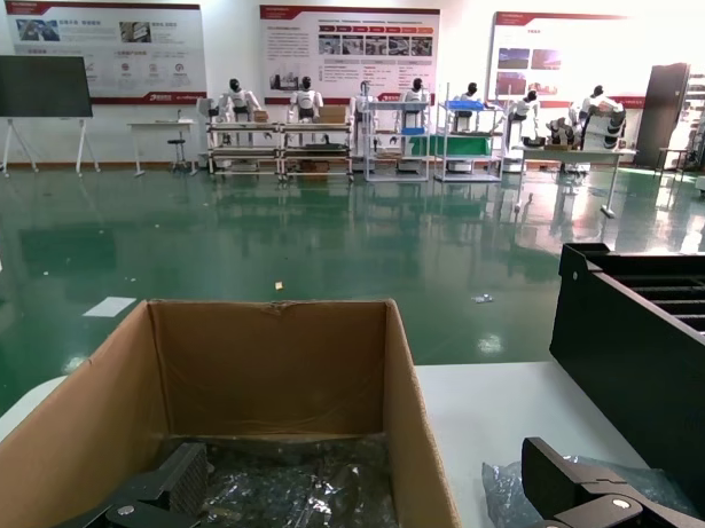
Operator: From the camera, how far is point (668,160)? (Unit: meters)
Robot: about 6.64 m
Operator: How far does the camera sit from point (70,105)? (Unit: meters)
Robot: about 5.76 m
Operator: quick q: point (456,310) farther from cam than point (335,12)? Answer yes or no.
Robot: no
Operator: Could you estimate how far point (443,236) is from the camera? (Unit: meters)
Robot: about 4.16 m
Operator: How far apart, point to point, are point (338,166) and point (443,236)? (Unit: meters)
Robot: about 3.37 m
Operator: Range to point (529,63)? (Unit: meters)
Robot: about 6.84 m
